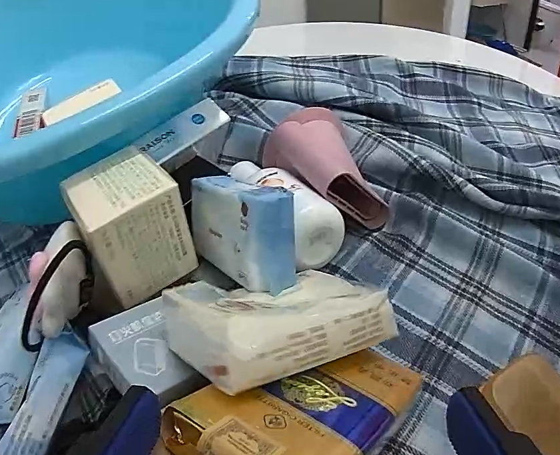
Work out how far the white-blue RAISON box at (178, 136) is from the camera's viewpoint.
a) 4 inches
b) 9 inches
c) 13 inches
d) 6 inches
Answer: b) 9 inches
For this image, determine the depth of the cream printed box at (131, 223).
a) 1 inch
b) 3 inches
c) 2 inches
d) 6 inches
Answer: d) 6 inches
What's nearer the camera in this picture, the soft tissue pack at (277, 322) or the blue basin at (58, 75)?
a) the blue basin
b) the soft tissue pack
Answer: b) the soft tissue pack
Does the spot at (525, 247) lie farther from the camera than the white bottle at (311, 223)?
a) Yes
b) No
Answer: a) Yes
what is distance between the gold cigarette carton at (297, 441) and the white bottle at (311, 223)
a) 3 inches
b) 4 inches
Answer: b) 4 inches
